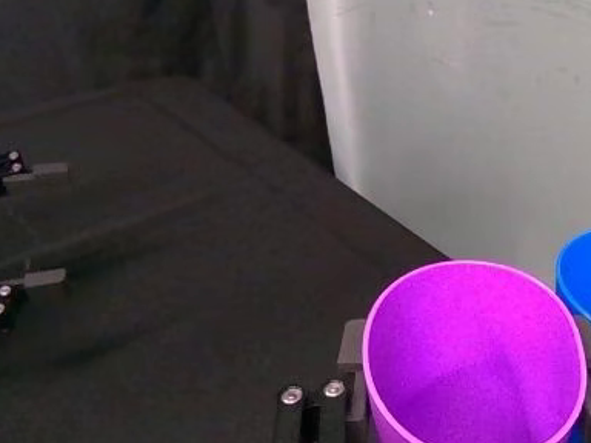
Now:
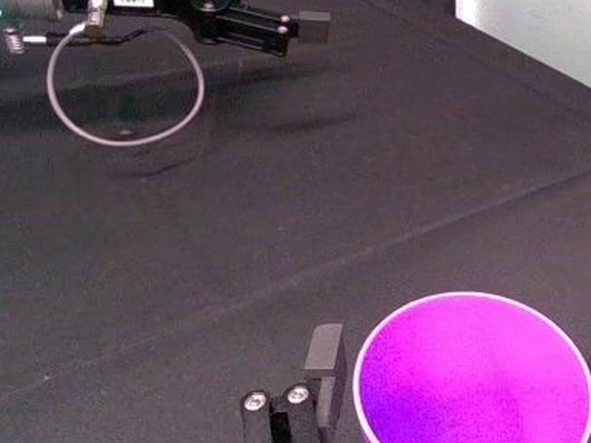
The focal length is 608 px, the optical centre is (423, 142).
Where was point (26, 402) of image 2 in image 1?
out of view
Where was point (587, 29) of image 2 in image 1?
[453, 117]
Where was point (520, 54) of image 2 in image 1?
[357, 197]
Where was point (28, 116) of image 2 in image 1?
out of view
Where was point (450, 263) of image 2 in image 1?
out of view
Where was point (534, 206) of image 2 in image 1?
out of view
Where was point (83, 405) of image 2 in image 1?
out of view
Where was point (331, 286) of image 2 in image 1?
out of view
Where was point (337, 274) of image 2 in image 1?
out of view
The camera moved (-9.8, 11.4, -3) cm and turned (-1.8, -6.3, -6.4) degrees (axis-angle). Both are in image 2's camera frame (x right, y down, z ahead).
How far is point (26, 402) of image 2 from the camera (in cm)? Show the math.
In image 1: out of view, so can't triangulate
Estimated depth ≈ 23.6 cm
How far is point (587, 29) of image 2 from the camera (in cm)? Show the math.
In image 1: (453, 117)
Lens distortion: small
Corrected for the turn = (453, 117) rotated by (1.8, 6.3, 6.4) degrees = (524, 105)
Parallax in y = 105 - 29 = 76 px
Pixels from centre = 105 - 142 = -37 px
Depth = (focal length · move down - pixels from centre · move ahead) / parallax = (608 · 11.4 - (-37) · (-3)) / 76 = (6931.2 - 111) / 76 = 6820.2 / 76 = 89.7 cm
